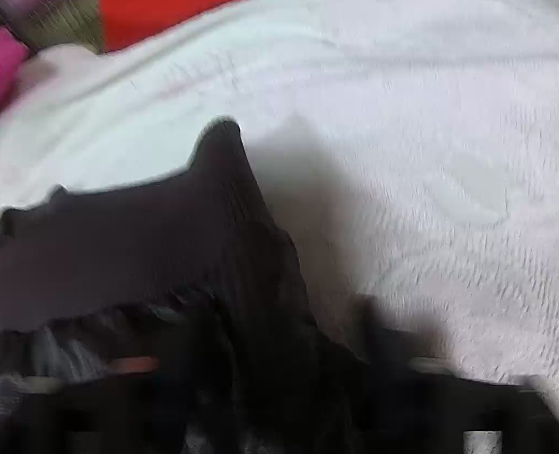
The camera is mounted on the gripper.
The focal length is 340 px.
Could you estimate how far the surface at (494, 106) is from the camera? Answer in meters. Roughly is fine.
Roughly 0.17 m.
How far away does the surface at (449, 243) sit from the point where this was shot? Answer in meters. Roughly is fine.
Its depth is about 0.14 m.
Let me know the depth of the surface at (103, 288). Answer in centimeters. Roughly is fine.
It's about 18 cm away.
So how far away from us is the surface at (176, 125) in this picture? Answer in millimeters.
Somewhere near 248 mm.
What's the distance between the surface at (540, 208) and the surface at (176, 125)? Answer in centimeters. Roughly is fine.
Straight line: 25 cm.
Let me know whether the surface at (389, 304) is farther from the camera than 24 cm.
No.
